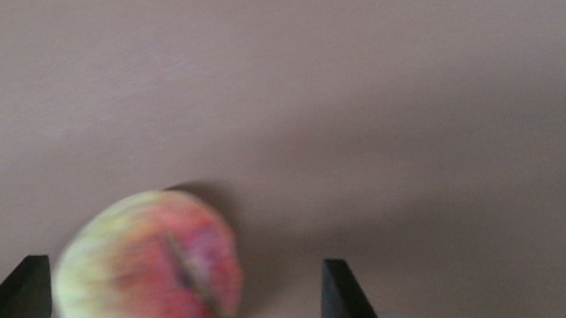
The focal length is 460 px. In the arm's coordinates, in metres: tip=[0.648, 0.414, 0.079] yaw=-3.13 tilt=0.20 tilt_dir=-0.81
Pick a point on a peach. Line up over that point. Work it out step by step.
Peach: pixel (147, 283)
Where the gripper would land: (206, 241)
Gap right in the image: about -0.019 m
Gap up in the image: about -0.009 m
Image right, in the arm's axes = (cos(yaw), sin(yaw)) = (cos(-3.13), sin(-3.13)) = (-1.000, -0.012)
Image up, in the arm's axes = (-sin(yaw), cos(yaw)) = (0.012, -1.000)
Move = gap right * image right + gap up * image up = -0.019 * (-1.000, -0.012) + (-0.009) * (0.012, -1.000) = (0.019, 0.009) m
Goal = tip + move = (0.648, 0.414) + (0.019, 0.009) = (0.667, 0.423) m
Distance to move = sqrt(0.019^2 + 0.009^2) = 0.021 m
Already lined up (within 0.02 m)? 0.021 >= 0.02, so no
